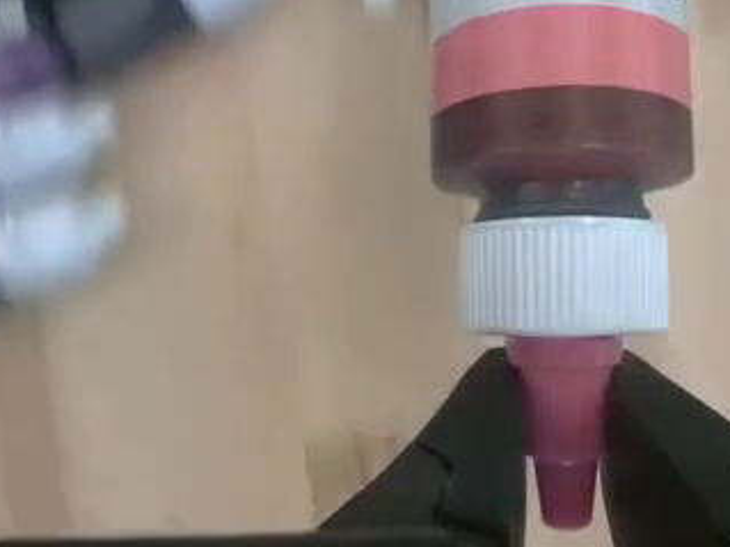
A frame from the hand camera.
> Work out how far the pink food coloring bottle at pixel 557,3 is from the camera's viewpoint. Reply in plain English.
Close to 8.4 centimetres.
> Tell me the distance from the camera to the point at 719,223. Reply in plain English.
It's roughly 16.4 centimetres from the lens.
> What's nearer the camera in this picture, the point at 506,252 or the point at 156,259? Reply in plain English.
The point at 506,252 is nearer.
